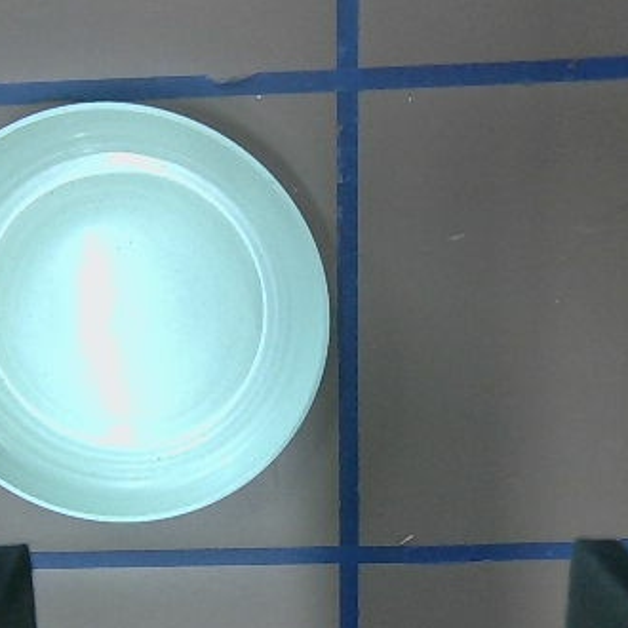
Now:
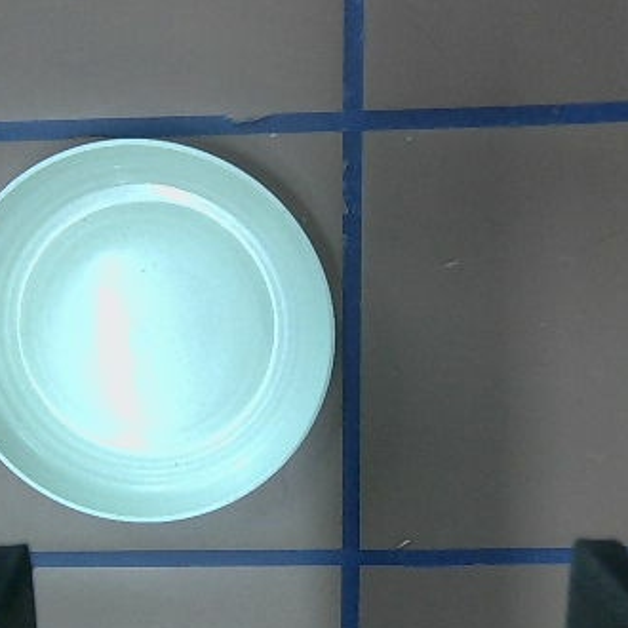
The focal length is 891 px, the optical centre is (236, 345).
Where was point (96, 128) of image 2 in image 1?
[63, 91]
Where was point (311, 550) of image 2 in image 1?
[306, 548]
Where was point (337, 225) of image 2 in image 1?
[331, 195]
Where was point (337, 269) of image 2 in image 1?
[331, 244]
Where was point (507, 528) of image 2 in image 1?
[517, 521]
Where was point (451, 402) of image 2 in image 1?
[457, 387]
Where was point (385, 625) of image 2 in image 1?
[386, 626]
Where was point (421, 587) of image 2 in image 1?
[425, 585]
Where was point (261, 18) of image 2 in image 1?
out of view
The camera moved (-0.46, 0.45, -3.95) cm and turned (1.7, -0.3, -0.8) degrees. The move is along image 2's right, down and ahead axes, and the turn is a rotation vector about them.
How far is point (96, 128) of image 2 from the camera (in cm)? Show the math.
Same point in image 1: (63, 91)
Lens distortion: small
Without the rotation = (63, 91) rotated by (-1.7, 0.3, 0.8) degrees = (73, 117)
Disparity in x = 73 - 96 = -23 px
Pixels from centre = 73 - 236 = -163 px
Depth = (focal length × move right - pixels from centre × move ahead) / disparity = (891 × (-0.46) - (-163) × (-3.95)) / (-23) = (-409.86 - 643.85) / (-23) = -1053.71 / (-23) = 45.8 cm
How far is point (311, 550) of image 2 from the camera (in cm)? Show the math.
Same point in image 1: (306, 548)
Lens distortion: small
Without the rotation = (306, 548) rotated by (-1.7, 0.3, 0.8) degrees = (308, 577)
Disparity in y = 577 - 550 = 27 px
Pixels from centre = 577 - 345 = 232 px
Depth = (focal length × move down - pixels from centre × move ahead) / disparity = (891 × 0.45 - 232 × (-3.95)) / 27 = (400.95 - (-916.4)) / 27 = 1317.35 / 27 = 48.8 cm
